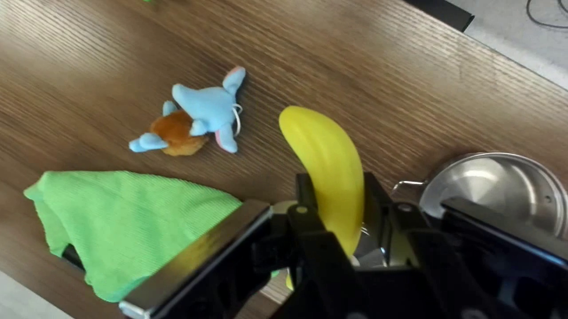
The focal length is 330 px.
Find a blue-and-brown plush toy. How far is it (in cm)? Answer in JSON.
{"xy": [207, 103], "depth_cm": 26.6}
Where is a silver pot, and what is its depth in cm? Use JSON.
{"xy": [499, 180], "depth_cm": 26.3}
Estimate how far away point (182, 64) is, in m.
0.30
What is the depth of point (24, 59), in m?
0.33
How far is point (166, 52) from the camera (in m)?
0.30
